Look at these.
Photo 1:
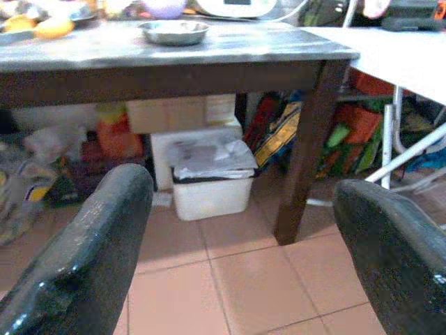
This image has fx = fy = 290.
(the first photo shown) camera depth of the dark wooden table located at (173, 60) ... 0.540 m
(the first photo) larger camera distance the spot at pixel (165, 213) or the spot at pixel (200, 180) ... The spot at pixel (165, 213)
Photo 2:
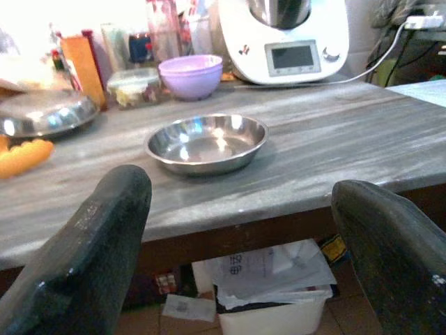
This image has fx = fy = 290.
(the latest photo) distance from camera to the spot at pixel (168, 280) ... 0.959 m
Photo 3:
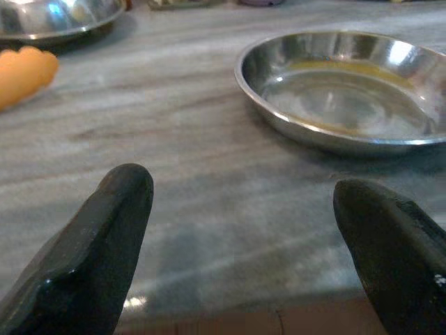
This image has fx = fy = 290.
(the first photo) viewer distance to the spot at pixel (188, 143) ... 1.138 m
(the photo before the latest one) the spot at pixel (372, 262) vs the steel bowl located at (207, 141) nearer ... The spot at pixel (372, 262)
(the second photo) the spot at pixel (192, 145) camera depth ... 0.388 m
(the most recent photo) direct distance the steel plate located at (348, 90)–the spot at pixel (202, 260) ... 0.172 m
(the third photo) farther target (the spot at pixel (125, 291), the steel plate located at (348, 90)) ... The steel plate located at (348, 90)
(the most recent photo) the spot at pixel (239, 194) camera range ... 0.149 m
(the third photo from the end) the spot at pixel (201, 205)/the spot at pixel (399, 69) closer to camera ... The spot at pixel (399, 69)
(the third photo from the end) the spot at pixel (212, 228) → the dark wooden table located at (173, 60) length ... 0.744 m
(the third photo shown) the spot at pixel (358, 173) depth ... 0.157 m
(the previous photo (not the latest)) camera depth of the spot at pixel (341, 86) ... 0.636 m
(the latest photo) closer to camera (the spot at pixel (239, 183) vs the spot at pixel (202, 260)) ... The spot at pixel (202, 260)
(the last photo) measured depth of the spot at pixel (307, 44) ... 0.236 m
